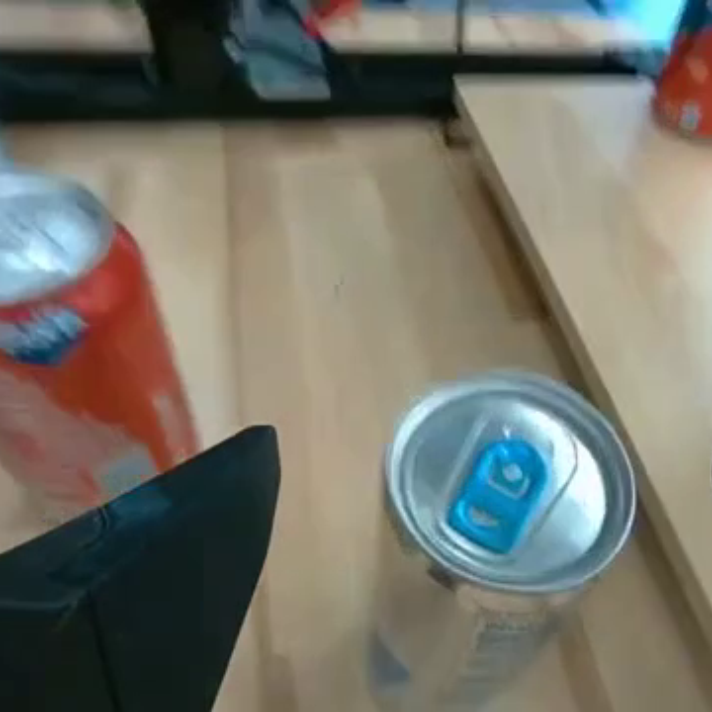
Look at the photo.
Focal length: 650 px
Query: Which way should a wrist camera swing, right or left, to re-center its view from the silver can located at (511, 491) to the red can located at (28, 317)?
Result: Left.
Query: With image rows numbered from the top starting at zero, is the row number of the silver can located at (511, 491) larger than that of the red can located at (28, 317)?
Result: Yes.
Query: Trimming the image upward from its lower edge, which of the silver can located at (511, 491) or the red can located at (28, 317) is the last to be trimmed off?
Result: The red can.
Query: Would the silver can located at (511, 491) get closer to the centre if the camera's view shifted right?
Result: Yes.
